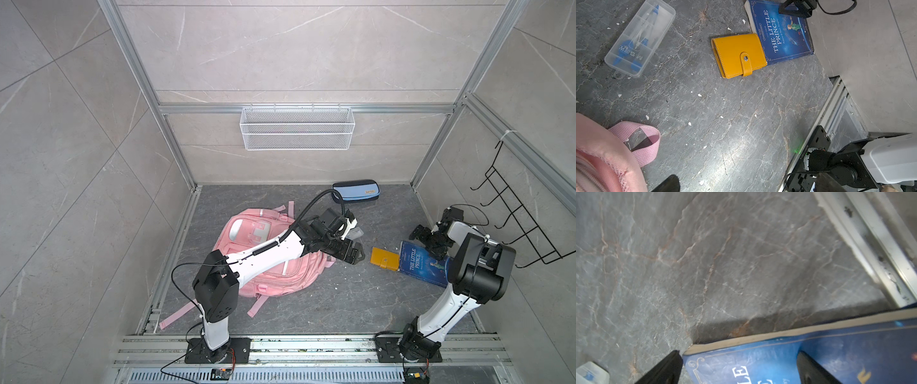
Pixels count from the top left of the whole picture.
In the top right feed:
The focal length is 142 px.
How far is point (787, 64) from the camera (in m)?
0.392
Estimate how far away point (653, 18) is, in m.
0.222
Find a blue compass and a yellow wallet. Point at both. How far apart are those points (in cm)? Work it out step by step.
Blue compass: at (640, 36), depth ≈ 21.0 cm
Yellow wallet: at (739, 54), depth ≈ 29.2 cm
Difference in the image plane ≈ 14.1 cm
Depth difference = 29.2 − 21.0 = 8.2 cm
Total distance = √(difference in the image plane² + depth difference²) = √(14.1² + 8.2²) = 16.3 cm
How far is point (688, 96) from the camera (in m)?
0.252
